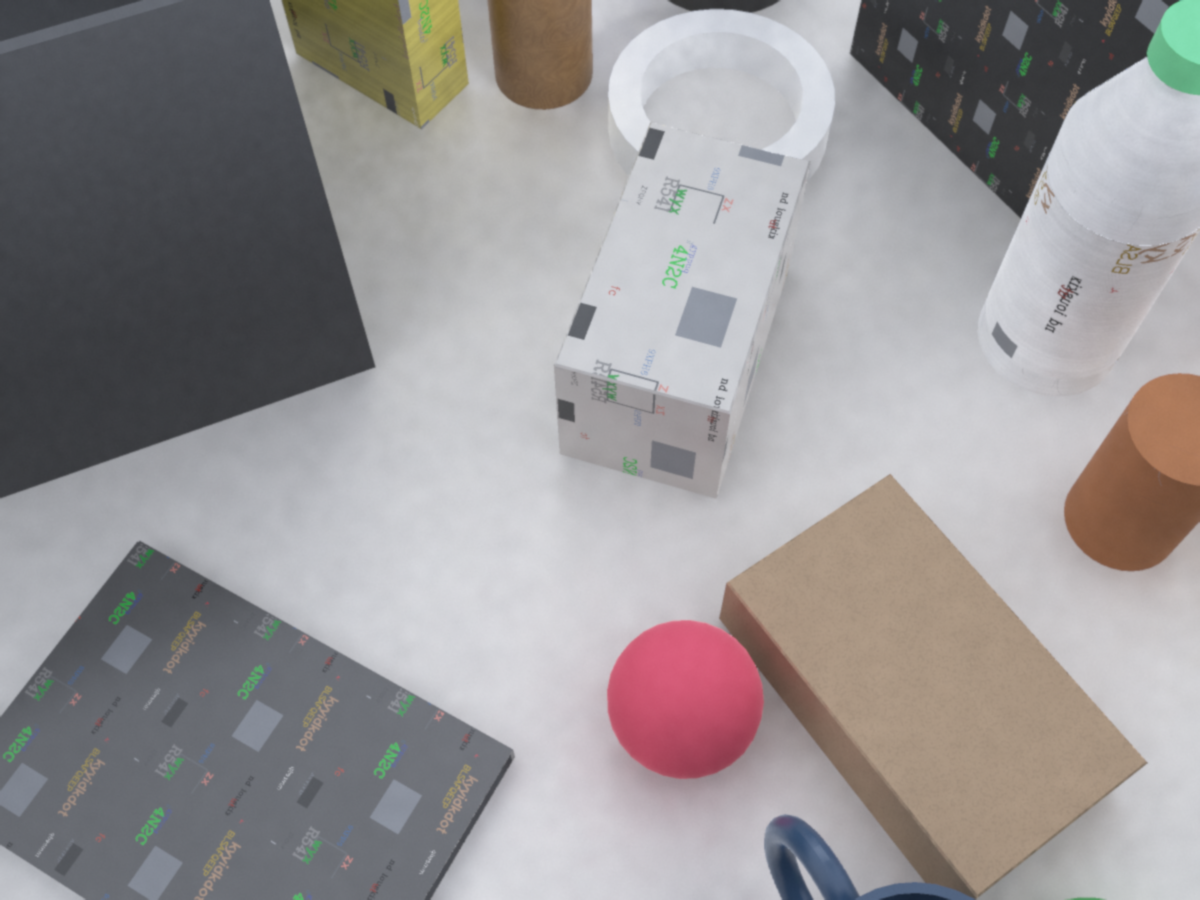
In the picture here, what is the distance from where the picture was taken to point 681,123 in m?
0.66

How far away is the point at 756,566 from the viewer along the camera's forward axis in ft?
1.67

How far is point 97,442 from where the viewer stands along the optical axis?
560mm

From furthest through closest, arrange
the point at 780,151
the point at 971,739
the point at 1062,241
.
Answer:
the point at 780,151
the point at 1062,241
the point at 971,739

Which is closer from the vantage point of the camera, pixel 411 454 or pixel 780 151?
pixel 411 454

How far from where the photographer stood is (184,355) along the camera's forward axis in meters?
0.53

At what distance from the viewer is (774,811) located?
50.4cm

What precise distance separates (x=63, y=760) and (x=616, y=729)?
205 mm

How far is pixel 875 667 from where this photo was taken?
0.49 m

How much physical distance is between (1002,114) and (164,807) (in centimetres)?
44.8

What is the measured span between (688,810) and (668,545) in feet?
0.35

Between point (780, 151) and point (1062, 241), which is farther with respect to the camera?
point (780, 151)

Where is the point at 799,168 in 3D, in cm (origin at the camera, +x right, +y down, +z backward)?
(8.1, -11.4, -55.2)

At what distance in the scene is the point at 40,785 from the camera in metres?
0.50

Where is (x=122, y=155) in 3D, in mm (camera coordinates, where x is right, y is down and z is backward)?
(-153, -94, -436)

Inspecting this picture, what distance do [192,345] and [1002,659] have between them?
32.7 centimetres

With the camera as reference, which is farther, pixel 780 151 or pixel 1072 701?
pixel 780 151

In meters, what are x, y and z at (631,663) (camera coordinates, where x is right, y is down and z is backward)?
(0.011, 0.075, -0.481)

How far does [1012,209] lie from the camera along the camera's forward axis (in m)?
0.63

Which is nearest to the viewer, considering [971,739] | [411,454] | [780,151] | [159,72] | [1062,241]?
[159,72]

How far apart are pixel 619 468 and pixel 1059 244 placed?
19.3cm

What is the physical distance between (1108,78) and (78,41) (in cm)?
37.9

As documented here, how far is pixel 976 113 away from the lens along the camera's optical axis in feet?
2.02
